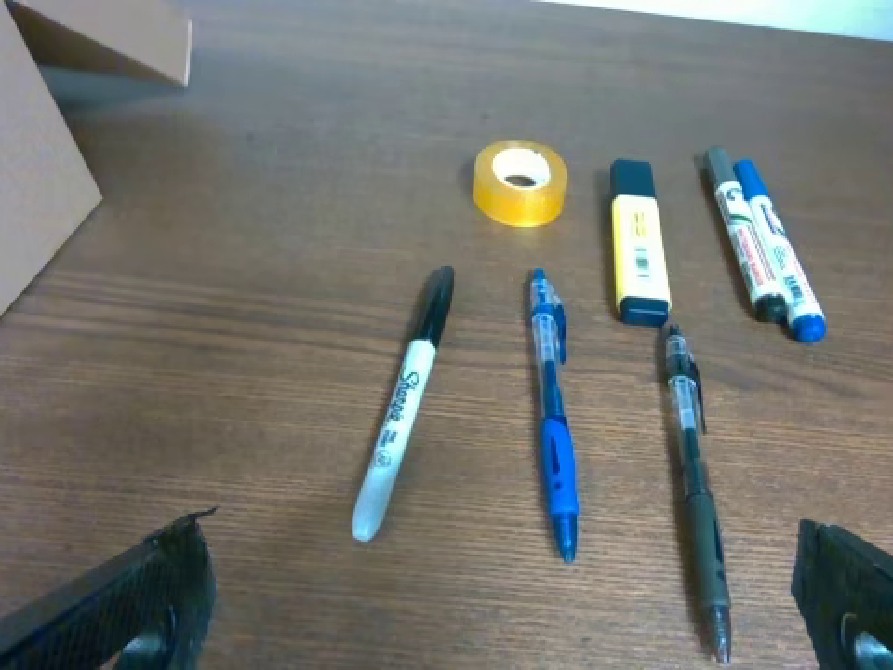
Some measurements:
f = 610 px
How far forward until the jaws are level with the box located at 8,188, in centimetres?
19.7 cm
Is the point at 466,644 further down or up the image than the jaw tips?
down
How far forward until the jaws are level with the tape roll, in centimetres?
28.7 cm
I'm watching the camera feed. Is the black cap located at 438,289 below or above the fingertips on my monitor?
above
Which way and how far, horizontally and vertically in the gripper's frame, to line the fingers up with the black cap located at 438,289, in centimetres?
3.5 cm to the left and 2.9 cm down
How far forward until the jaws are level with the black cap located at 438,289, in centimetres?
19.7 cm
